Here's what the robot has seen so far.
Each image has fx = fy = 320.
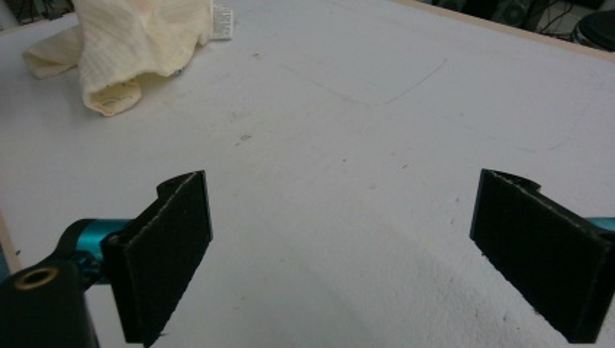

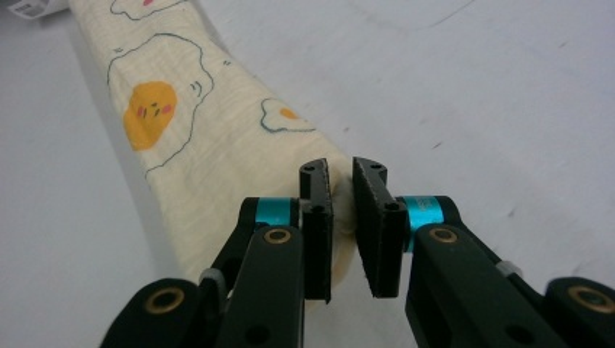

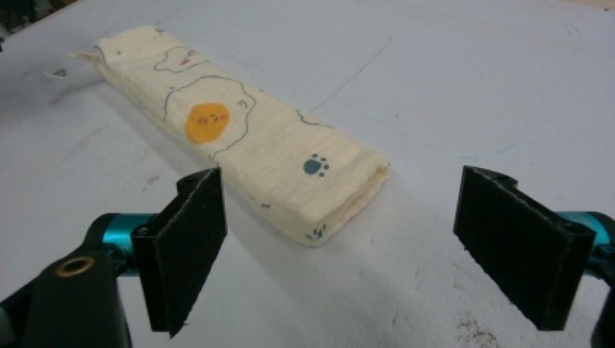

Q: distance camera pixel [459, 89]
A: Around 23.4 cm.
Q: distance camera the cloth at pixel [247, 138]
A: Around 19.8 cm.
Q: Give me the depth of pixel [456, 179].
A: Around 19.2 cm.
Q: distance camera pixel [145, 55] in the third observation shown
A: Around 28.8 cm.
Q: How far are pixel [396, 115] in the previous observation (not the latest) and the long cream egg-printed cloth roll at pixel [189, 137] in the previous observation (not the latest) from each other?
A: Around 10.8 cm.
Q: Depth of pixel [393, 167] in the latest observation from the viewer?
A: Around 20.3 cm.
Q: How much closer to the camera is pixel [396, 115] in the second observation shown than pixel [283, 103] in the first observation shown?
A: 13.0 cm.
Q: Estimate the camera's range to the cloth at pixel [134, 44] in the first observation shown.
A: Around 29.2 cm.
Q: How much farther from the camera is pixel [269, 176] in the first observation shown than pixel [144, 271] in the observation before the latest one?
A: 7.9 cm.
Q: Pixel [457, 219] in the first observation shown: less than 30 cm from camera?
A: Yep.
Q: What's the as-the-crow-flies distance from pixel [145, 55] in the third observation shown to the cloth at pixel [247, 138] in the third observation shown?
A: Around 16.7 cm.
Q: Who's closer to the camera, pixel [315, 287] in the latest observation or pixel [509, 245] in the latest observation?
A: Pixel [509, 245] in the latest observation.
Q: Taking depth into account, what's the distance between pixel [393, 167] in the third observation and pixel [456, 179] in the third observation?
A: Around 3.8 cm.
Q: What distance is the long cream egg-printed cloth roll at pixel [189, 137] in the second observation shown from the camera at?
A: Around 16.6 cm.
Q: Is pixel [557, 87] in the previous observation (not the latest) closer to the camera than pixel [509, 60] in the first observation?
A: Yep.
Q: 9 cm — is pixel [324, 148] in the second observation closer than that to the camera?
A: Nope.
